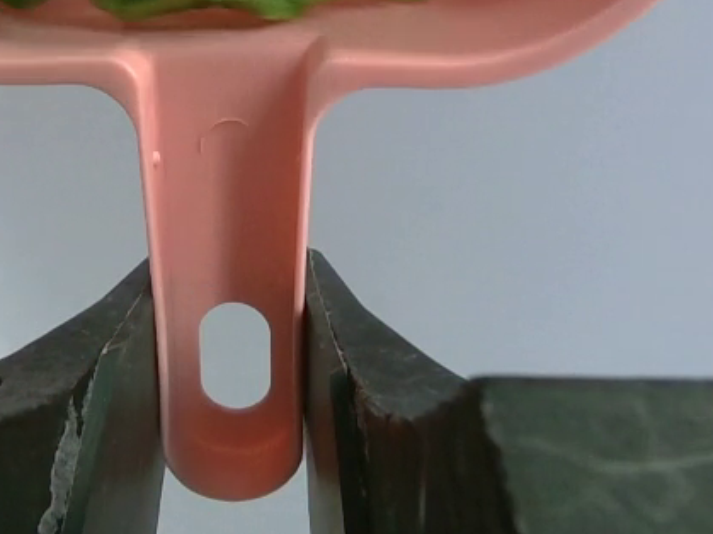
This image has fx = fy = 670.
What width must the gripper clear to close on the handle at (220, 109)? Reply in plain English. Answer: Side to side, the width of the handle at (220, 109) is about 2.6 cm.
